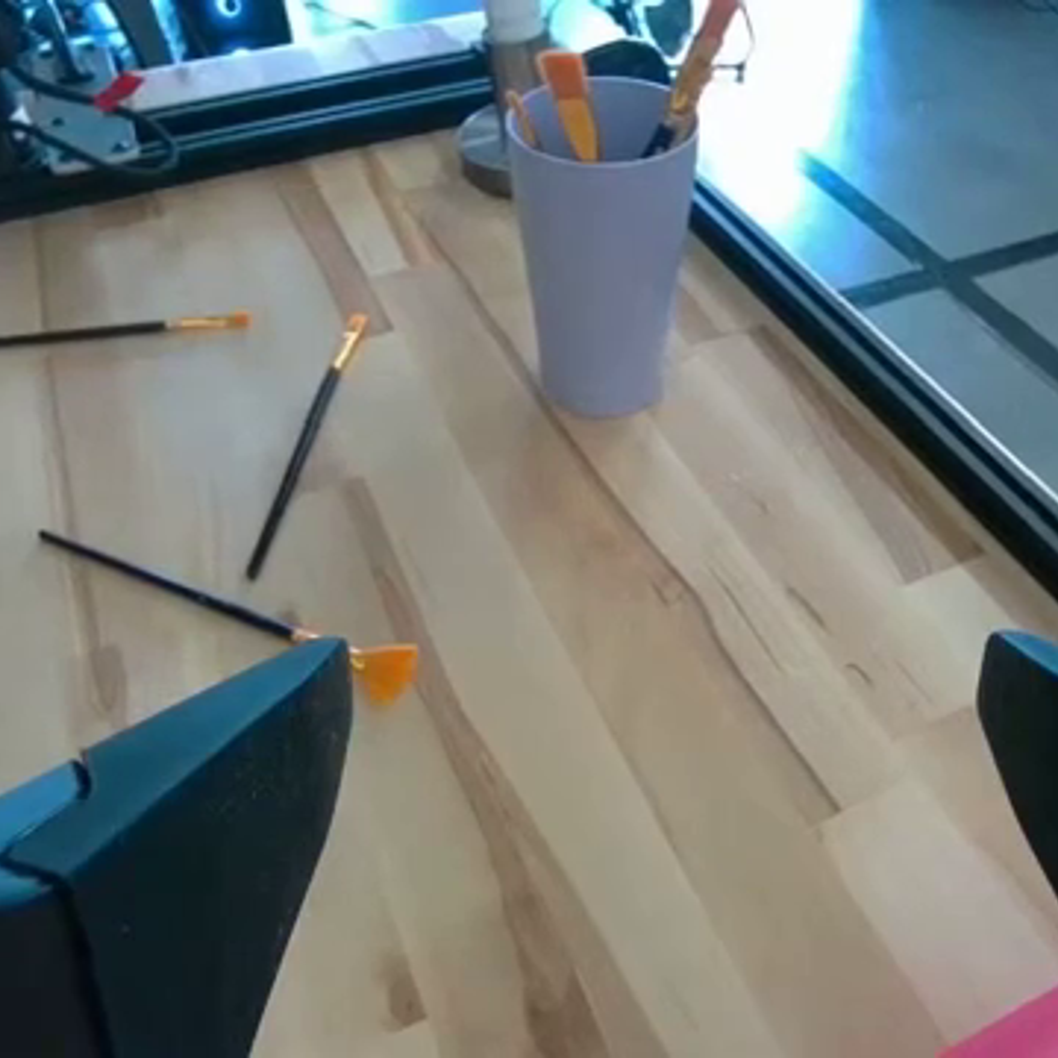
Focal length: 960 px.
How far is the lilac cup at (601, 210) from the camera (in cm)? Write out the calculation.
Actual size ≈ 14.4 cm
Edge pixels: (601, 74), (601, 415)
Apparent size = 415 − 74 = 341 px
Distance = focal length × actual size / apparent size = 960 × 14.4 / 341 = 40.5 cm
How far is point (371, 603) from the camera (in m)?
0.374
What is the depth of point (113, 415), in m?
0.450
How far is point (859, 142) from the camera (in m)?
2.425
